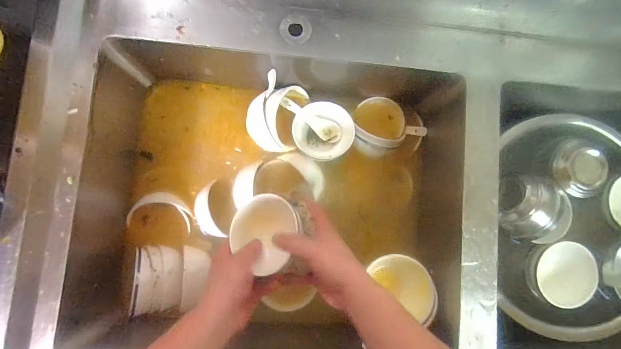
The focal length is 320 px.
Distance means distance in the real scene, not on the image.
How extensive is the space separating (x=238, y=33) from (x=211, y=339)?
40.1cm

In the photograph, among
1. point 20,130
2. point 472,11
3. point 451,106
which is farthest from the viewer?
point 451,106

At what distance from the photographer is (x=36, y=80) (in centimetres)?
40.5

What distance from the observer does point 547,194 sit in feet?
1.748

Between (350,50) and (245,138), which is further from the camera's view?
(245,138)

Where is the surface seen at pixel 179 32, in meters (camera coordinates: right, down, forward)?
(-0.179, -0.195, 0.441)

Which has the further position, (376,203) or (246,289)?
(376,203)

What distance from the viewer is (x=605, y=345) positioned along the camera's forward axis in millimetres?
659

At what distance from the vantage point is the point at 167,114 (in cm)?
56.9

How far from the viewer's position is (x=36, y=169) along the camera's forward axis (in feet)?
1.302

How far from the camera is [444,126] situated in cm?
58.1

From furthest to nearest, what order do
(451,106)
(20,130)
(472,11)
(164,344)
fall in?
(451,106), (472,11), (20,130), (164,344)

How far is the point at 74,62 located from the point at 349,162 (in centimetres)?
43.8

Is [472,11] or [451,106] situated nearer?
[472,11]

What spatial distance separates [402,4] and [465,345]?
483 millimetres

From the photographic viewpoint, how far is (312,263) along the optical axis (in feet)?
1.319

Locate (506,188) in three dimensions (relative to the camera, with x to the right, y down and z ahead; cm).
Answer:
(35.7, 2.6, 58.6)

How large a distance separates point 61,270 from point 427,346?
437 mm

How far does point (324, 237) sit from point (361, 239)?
0.690 ft

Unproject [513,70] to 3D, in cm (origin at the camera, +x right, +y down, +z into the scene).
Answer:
(31.0, -15.9, 49.0)

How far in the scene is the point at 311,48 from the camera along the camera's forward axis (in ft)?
1.530

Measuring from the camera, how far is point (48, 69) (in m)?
0.412

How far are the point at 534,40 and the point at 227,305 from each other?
57.5 cm
